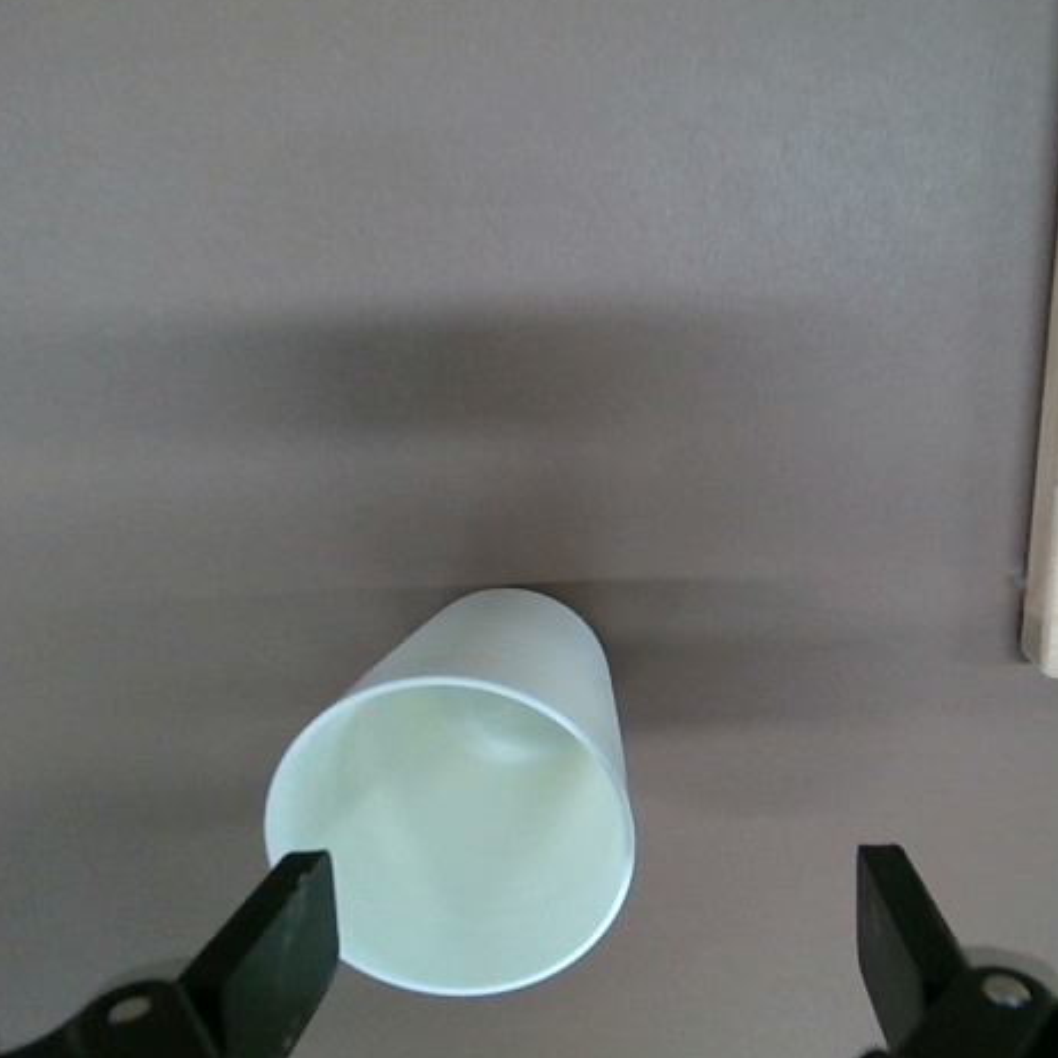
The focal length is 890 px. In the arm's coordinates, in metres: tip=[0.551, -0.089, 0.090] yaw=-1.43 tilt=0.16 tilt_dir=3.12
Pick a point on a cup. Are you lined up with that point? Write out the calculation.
Cup: at (461, 784)
Where the gripper would land: (620, 655)
Error right in the image ≈ -0.044 m
Error up in the image ≈ -0.030 m
Image right, in the arm's axes = (cos(yaw), sin(yaw)) = (cos(-1.43), sin(-1.43)) = (0.140, -0.990)
Image up, in the arm's axes = (-sin(yaw), cos(yaw)) = (0.990, 0.140)
Move = error right × image right + error up × image up = -0.044 × (0.140, -0.990) + (-0.030) × (0.990, 0.140) = (-0.036, 0.039) m
Target = tip + move = (0.551, -0.089) + (-0.036, 0.039) = (0.515, -0.050) m
Length of the move = √((-0.036)² + 0.039²) = 0.053 m
Lined up (within 0.02 m)? 0.053 ≥ 0.02, so no
